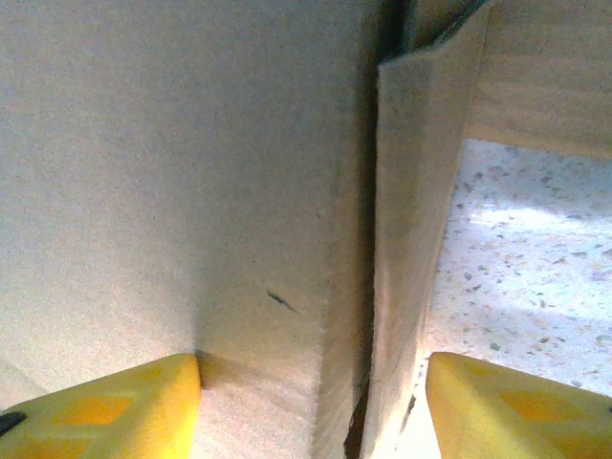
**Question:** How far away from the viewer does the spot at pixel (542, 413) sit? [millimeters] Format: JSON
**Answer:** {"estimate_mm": 69}

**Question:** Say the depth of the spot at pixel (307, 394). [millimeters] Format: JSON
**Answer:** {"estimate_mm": 79}

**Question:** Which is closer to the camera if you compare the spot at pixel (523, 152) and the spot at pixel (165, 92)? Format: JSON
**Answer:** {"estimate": "spot at pixel (165, 92)"}

